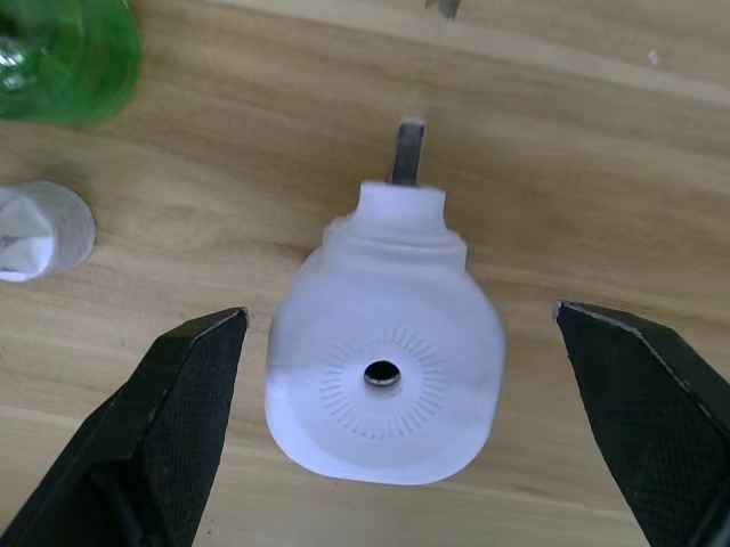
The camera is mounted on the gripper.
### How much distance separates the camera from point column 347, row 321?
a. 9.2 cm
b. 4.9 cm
a

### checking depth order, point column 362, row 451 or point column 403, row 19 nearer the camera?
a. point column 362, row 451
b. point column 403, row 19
a

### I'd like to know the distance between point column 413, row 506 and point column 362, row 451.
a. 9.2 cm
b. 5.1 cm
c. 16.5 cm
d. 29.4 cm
a

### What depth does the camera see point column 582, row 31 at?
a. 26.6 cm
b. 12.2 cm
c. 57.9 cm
b

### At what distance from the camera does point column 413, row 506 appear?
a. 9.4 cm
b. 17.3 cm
b

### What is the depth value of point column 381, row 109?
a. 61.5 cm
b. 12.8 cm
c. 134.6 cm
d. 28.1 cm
b

